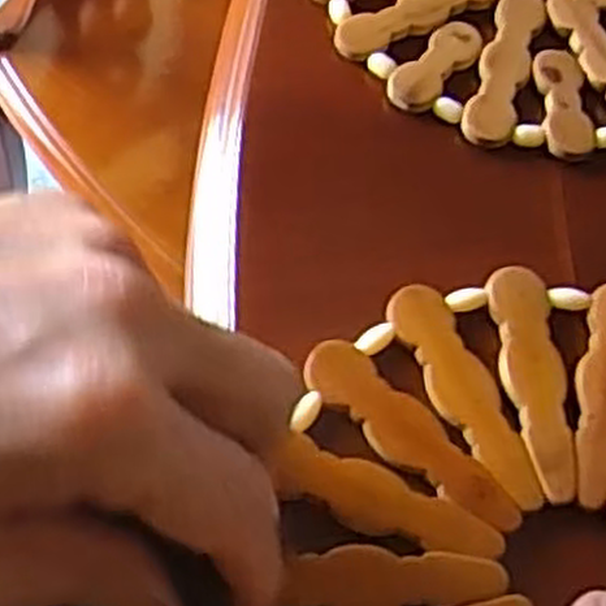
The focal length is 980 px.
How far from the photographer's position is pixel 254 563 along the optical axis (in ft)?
0.707

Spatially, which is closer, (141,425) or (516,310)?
(141,425)

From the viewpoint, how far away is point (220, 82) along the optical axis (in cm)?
33.8

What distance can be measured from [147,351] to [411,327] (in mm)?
114

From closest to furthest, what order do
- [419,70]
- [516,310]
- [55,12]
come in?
[516,310] → [419,70] → [55,12]

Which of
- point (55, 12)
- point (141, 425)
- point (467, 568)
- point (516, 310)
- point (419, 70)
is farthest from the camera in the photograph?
point (55, 12)

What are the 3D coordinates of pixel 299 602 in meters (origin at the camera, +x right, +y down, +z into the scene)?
(-0.001, 0.075, 0.251)

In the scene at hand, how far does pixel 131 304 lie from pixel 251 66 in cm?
16.7

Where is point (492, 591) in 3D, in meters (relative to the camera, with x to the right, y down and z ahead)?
(0.047, 0.072, 0.256)

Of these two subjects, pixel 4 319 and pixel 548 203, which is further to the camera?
pixel 548 203

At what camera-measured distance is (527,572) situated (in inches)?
10.25

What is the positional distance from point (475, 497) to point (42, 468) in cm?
13.0

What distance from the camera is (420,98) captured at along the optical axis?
0.323 meters

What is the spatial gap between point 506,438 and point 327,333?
0.057 m

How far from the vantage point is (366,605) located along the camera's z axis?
0.254 m

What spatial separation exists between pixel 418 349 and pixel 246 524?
0.097 m

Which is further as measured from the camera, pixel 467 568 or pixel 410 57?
pixel 410 57

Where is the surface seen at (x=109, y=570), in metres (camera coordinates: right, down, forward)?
(-0.042, 0.058, 0.213)

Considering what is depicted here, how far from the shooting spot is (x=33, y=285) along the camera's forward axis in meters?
0.190

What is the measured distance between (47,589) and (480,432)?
0.126 meters

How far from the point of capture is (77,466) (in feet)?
0.595

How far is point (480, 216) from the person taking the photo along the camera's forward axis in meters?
0.309

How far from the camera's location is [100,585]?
214 mm
